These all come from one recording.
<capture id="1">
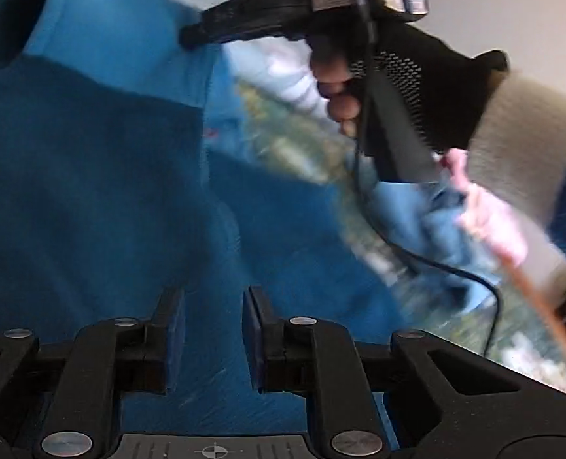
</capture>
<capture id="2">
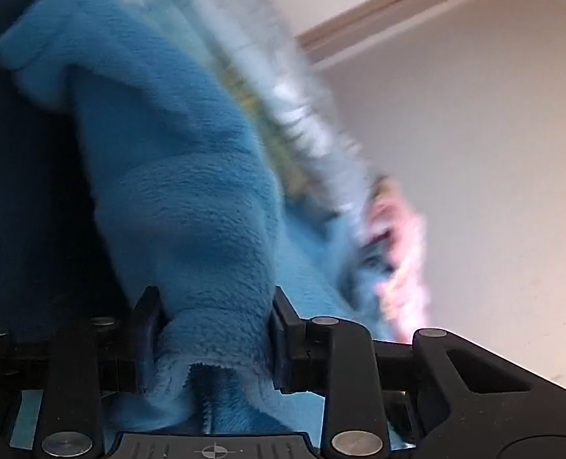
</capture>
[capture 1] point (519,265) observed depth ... 112.5 cm
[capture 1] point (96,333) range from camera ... 9.2 cm
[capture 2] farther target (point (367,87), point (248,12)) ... point (367,87)
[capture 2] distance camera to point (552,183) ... 231.6 cm
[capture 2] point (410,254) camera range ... 111.5 cm
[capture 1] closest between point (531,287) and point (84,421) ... point (84,421)
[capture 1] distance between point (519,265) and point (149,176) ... 108.9 cm
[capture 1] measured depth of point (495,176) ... 27.0 cm
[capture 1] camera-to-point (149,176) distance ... 27.7 cm
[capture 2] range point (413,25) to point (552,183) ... 176.5 cm
